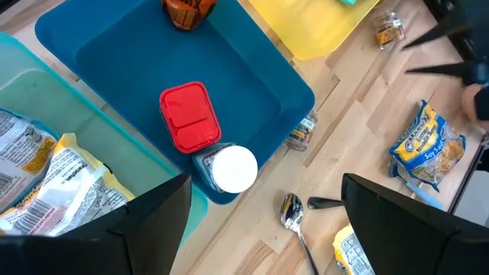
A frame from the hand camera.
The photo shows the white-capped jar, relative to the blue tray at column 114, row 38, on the right.
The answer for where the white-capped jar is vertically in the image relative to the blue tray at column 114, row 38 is down.
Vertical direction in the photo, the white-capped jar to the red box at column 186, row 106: up.
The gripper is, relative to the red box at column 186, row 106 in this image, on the right.
